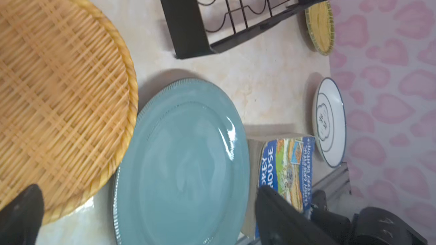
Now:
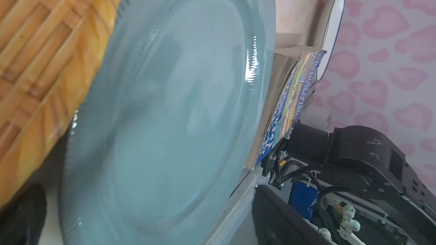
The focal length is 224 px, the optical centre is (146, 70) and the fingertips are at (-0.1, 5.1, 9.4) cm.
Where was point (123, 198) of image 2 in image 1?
[144, 218]
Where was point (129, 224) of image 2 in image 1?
[145, 239]
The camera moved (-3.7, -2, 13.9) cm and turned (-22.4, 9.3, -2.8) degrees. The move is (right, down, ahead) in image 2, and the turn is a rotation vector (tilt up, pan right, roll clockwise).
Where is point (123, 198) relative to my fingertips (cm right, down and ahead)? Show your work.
Match in image 1: (144, 218)
Lens distortion: small
Without the rotation = (144, 218) rotated by (22.4, -9.3, 2.8) degrees = (106, 114)
Parallax in y = 114 - 198 = -84 px
Pixels from centre = 114 - 70 = 44 px
Depth = (focal length · move down - pixels from centre · move ahead) / parallax = (224 · (-2) - 44 · 13.9) / (-84) = (-448 - 611.6) / (-84) = -1059.6 / (-84) = 12.6 cm
Right of the camera ≈ -1.3 cm
Down from the camera ≈ 6.7 cm
From the fingertips = (right, down, depth) - fingertips = (-1.3, 6.7, 12.6) - (-0.1, 5.1, 9.4) = (-1.2, 1.6, 3.2) cm
Would closing now pinch that exact spot? no
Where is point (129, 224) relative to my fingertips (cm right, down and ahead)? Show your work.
Match in image 1: (145, 239)
Lens distortion: small
Without the rotation = (145, 239) rotated by (22.4, -9.3, 2.8) degrees = (106, 129)
Parallax in y = 129 - 224 = -95 px
Pixels from centre = 129 - 70 = 59 px
Depth = (focal length · move down - pixels from centre · move ahead) / parallax = (224 · (-2) - 59 · 13.9) / (-95) = (-448 - 820.1) / (-95) = -1268.1 / (-95) = 13.3 cm
Right of the camera ≈ -1.0 cm
Down from the camera ≈ 8.6 cm
From the fingertips = (right, down, depth) - fingertips = (-1.0, 8.6, 13.3) - (-0.1, 5.1, 9.4) = (-0.9, 3.5, 3.9) cm
Would closing now pinch that exact spot? no
